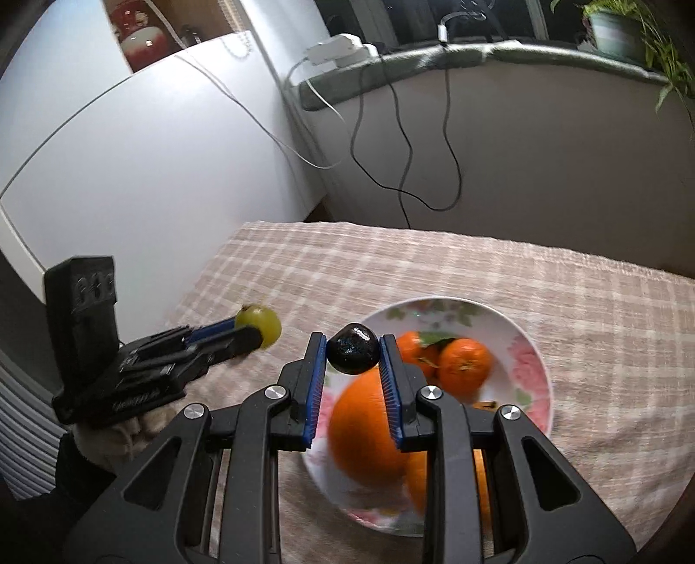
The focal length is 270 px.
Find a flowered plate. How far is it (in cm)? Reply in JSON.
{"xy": [527, 360], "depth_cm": 14.9}
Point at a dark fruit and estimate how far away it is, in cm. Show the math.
Location: (353, 349)
Endpoints: (334, 368), (374, 333)
Size in the image = sqrt((374 - 334)^2 + (368 - 333)^2) = 53 px
Physical size: about 2.5 cm
Distance from the camera = focal length * physical size / size in the image = 270 * 2.5 / 53 = 12.7 cm
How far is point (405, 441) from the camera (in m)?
0.066
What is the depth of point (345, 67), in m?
0.440
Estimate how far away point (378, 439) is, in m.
0.122
